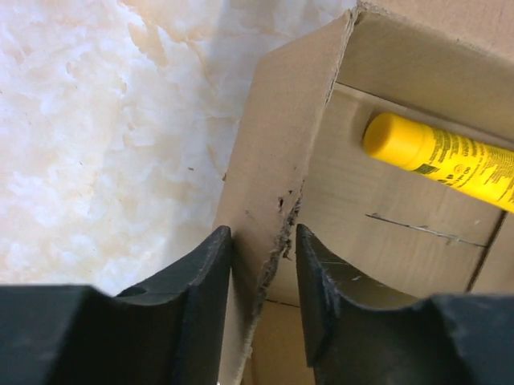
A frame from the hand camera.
Ignoring sideways offset, the box located at [430, 62] is ahead of the fingertips along the tool axis by 1.8 inches.
In the photo, the yellow bottle located at [470, 166] is found to the right of the gripper.
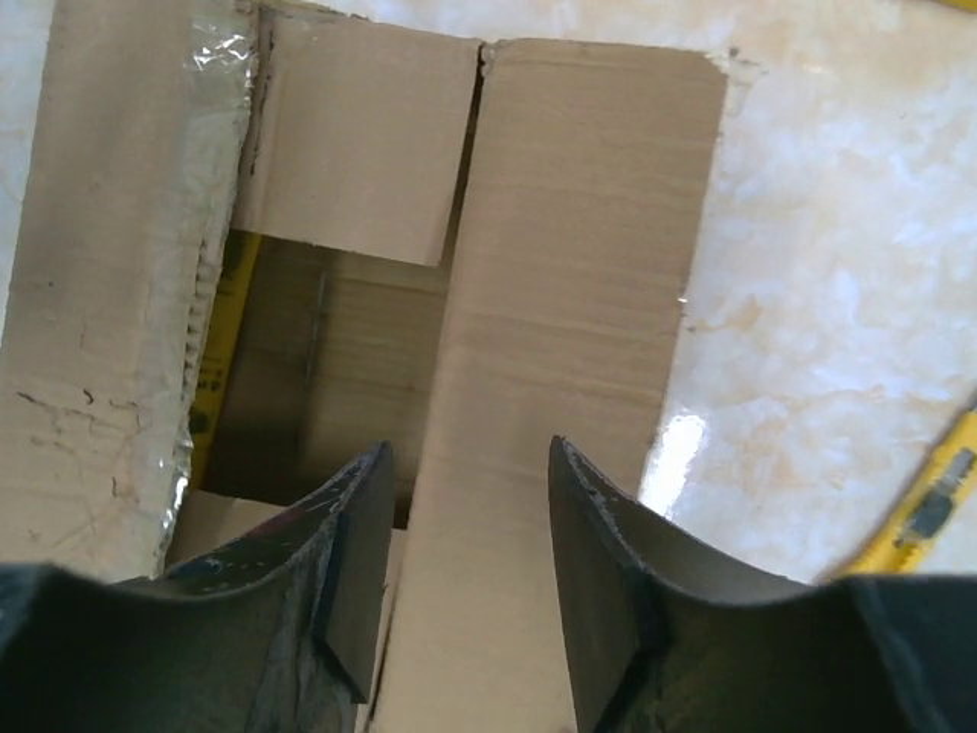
Ignoring sideways offset, the yellow utility knife located at [944, 481] is ahead of the fingertips along the tool axis by 2.7 inches.
In the photo, the yellow utility knife located at [944, 481] is found to the right of the gripper.
